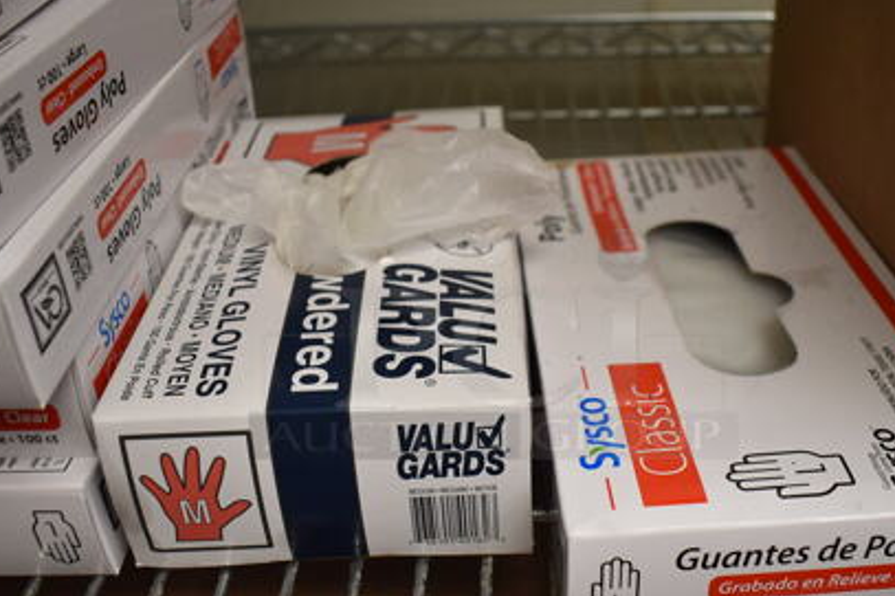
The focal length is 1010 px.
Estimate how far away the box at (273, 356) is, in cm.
39.4
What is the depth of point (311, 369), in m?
0.363
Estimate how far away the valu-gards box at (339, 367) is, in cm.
39.4
